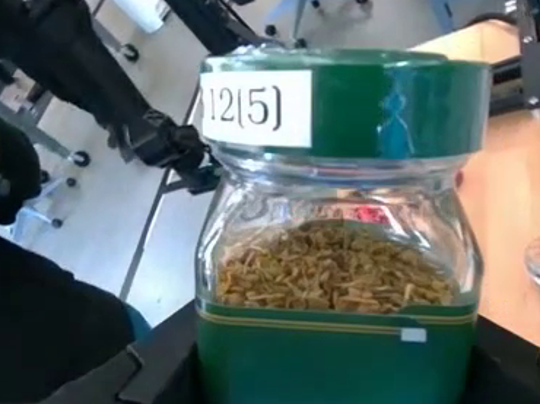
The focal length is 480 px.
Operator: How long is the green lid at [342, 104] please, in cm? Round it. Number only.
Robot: 4
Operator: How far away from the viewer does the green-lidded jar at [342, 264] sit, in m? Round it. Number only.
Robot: 0.07
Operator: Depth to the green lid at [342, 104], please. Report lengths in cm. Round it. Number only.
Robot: 6
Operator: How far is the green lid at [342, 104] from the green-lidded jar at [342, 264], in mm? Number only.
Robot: 23
